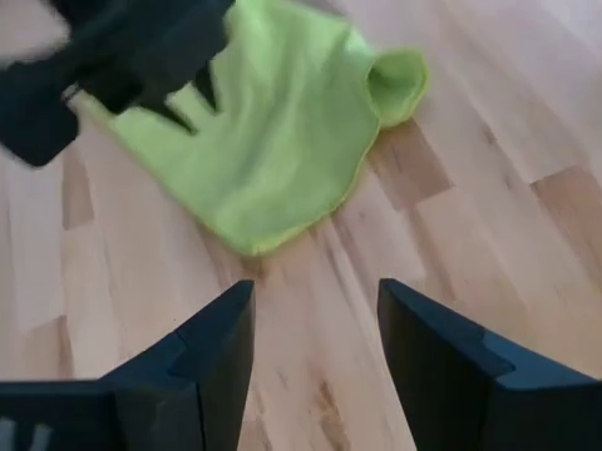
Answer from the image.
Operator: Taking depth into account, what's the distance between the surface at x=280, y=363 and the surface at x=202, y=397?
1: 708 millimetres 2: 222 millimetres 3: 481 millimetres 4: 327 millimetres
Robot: 2
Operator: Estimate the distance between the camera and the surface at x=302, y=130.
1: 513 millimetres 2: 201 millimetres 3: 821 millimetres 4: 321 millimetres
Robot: 4
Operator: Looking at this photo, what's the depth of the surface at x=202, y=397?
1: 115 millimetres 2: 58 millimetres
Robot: 2
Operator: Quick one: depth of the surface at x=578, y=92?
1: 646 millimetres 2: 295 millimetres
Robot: 2
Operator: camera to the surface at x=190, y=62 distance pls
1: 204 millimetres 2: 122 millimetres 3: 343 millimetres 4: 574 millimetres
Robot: 1
